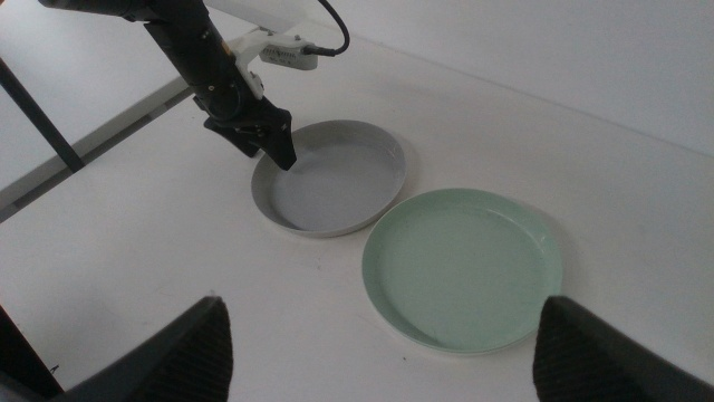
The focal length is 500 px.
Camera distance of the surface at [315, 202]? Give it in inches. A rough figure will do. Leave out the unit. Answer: 22
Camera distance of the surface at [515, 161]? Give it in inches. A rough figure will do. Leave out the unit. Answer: 23
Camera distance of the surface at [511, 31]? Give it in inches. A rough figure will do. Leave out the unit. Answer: 24
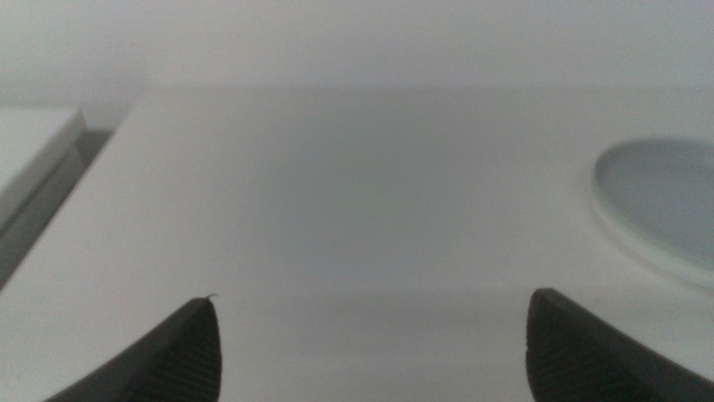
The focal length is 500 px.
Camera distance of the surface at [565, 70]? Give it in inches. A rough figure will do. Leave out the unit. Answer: 24
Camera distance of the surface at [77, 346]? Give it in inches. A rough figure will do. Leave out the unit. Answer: 11
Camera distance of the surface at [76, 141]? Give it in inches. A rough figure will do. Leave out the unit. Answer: 21
